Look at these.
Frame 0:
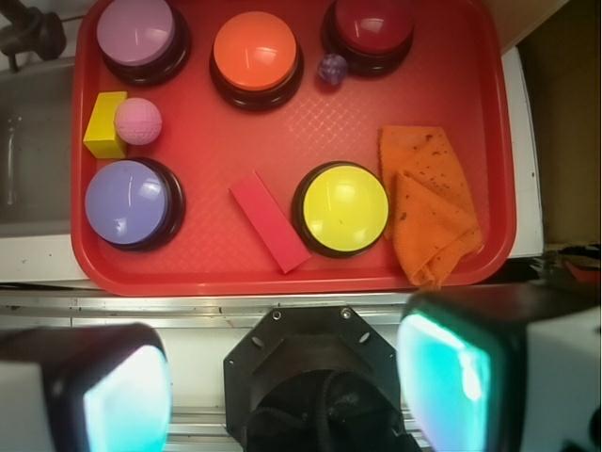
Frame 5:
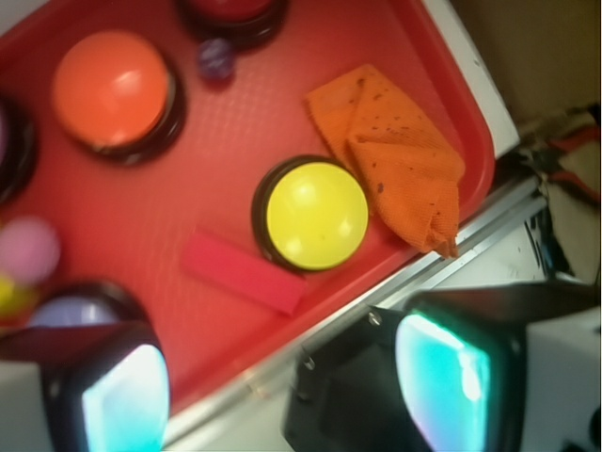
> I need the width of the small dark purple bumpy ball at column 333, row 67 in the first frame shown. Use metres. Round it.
0.03
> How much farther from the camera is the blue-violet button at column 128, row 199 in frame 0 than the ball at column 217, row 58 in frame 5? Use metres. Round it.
0.05
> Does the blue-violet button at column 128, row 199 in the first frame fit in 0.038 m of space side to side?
No
